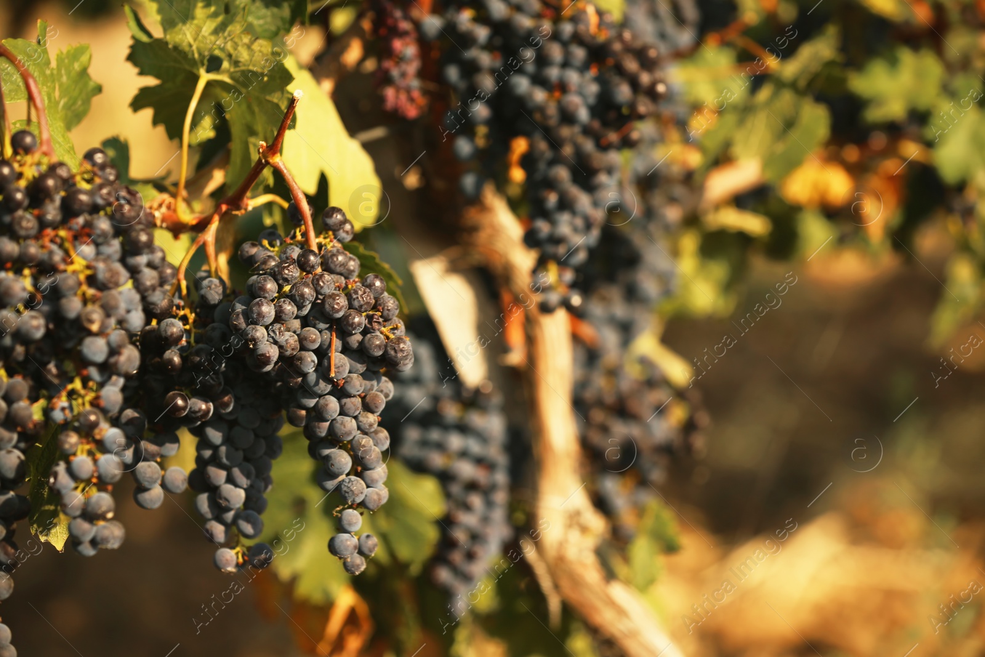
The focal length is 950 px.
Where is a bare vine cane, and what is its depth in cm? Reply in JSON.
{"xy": [242, 202], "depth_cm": 47.2}
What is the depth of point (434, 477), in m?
0.721
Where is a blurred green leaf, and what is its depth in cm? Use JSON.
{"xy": [331, 154], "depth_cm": 54.1}
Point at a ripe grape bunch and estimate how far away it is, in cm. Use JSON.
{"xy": [326, 359], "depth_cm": 43.1}
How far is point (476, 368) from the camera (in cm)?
72.5
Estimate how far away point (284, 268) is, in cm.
42.7
